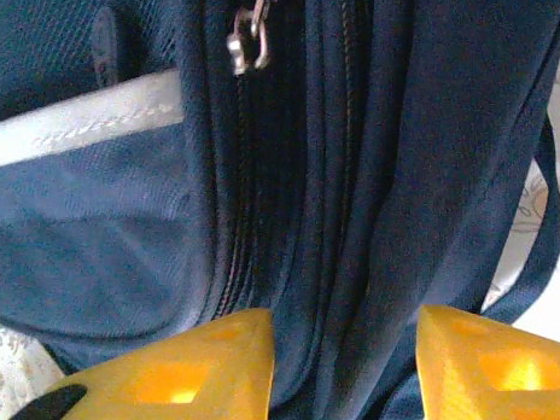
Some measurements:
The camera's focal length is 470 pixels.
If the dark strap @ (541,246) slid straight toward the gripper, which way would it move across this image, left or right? left
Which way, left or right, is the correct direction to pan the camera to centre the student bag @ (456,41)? right
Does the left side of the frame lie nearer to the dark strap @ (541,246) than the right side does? no
